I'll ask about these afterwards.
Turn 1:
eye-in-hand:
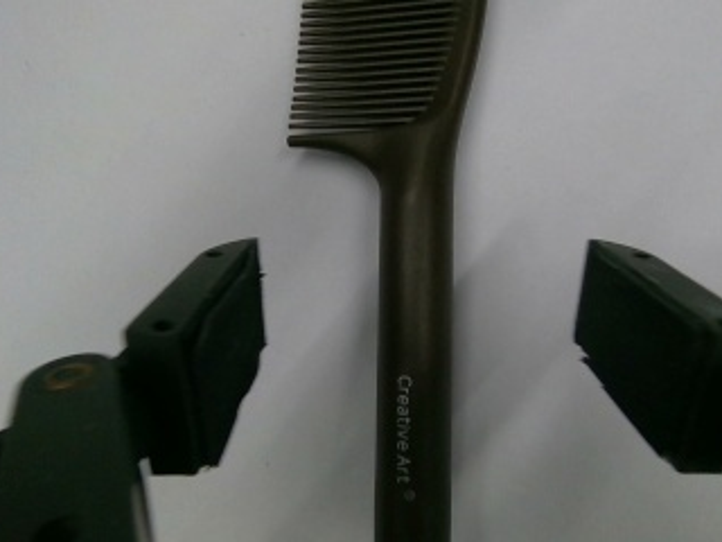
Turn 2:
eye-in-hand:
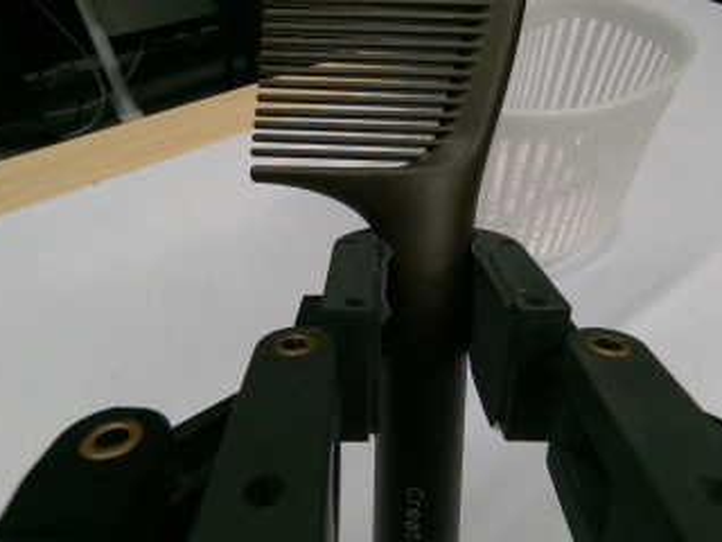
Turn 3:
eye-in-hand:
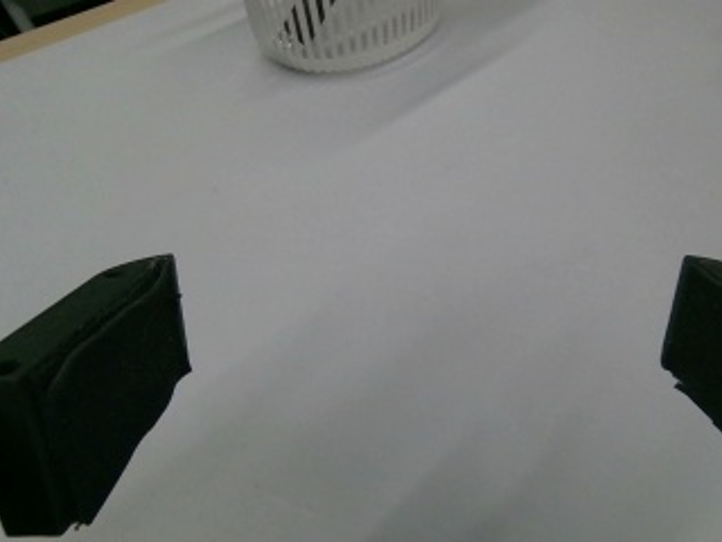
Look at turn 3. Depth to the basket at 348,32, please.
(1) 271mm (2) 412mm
1
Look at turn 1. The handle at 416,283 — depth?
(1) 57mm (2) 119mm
2
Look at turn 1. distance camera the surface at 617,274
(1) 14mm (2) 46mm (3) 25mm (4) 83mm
4
